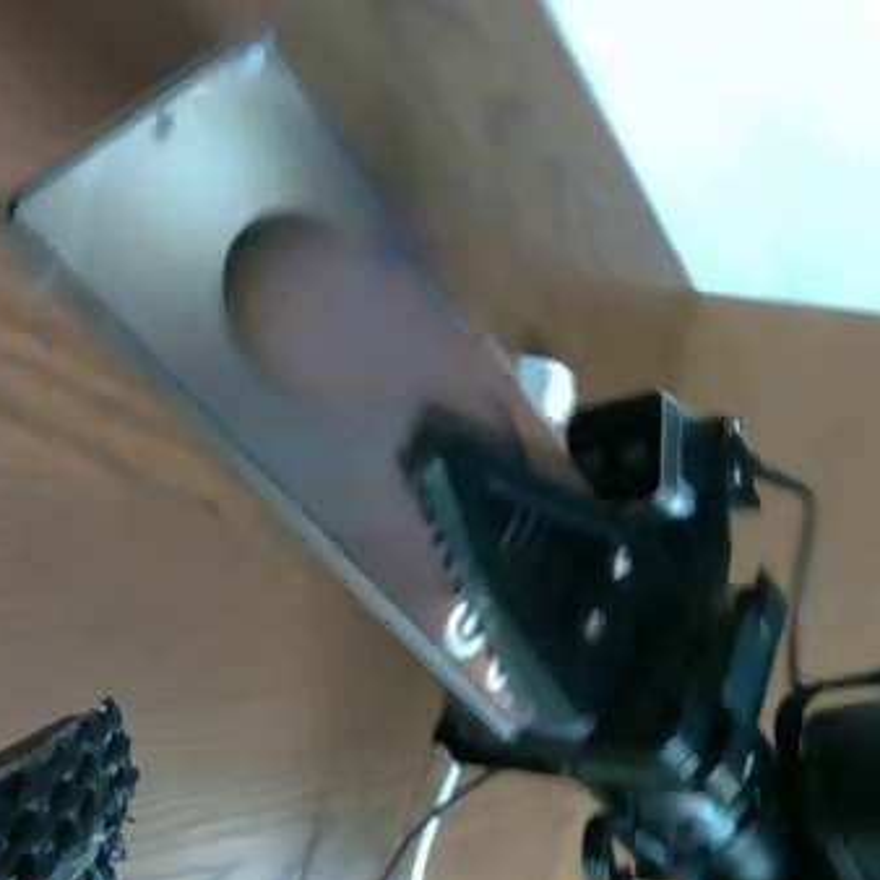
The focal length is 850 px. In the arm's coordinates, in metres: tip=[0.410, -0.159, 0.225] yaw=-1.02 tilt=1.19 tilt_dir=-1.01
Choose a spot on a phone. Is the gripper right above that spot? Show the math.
Phone: pixel (220, 170)
Going straight down, the gripper lands: left of the picture
Offset right in the picture ≈ 0.068 m
Offset up in the picture ≈ 0.052 m
Picture right, in the arm's axes = (cos(yaw), sin(yaw)) = (cos(-1.02), sin(-1.02)) = (0.523, -0.852)
Picture up, in the arm's axes = (-sin(yaw), cos(yaw)) = (0.852, 0.523)
Move = offset right · picture right + offset up · picture up = 0.068 · (0.523, -0.852) + 0.052 · (0.852, 0.523) = (0.080, -0.031) m
New position = tip + move = (0.410, -0.159) + (0.080, -0.031) = (0.490, -0.190) m
Length of the move = √(0.080² + (-0.031)²) = 0.086 m
Lined up (within 0.02 m)? 0.086 ≥ 0.02, so no
